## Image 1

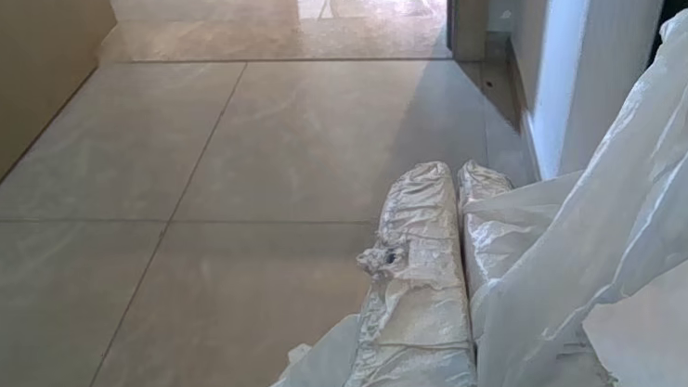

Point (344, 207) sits 1.15 m from the camera.
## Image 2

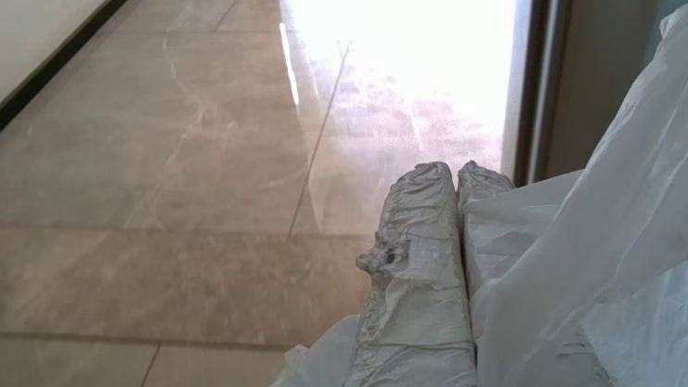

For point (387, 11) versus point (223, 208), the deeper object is point (387, 11).
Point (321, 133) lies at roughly 1.35 m from the camera.
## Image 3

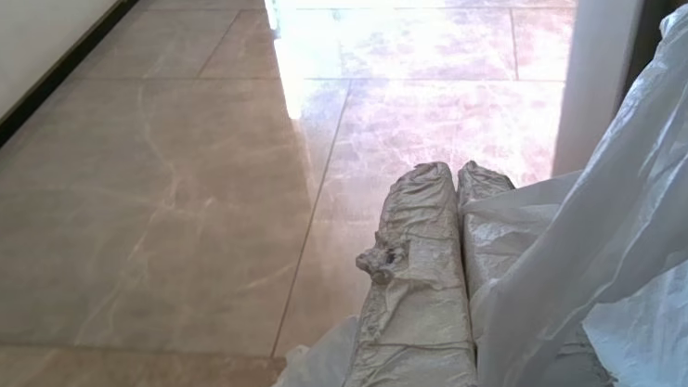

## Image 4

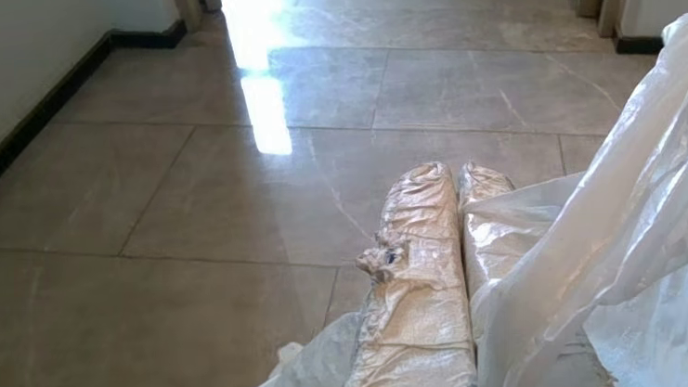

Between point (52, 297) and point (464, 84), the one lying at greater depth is point (464, 84).
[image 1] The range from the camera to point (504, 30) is 1.48 m.
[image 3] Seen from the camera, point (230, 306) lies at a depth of 1.00 m.
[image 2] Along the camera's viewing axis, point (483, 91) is 1.43 m out.
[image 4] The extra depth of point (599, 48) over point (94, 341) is 0.54 m.
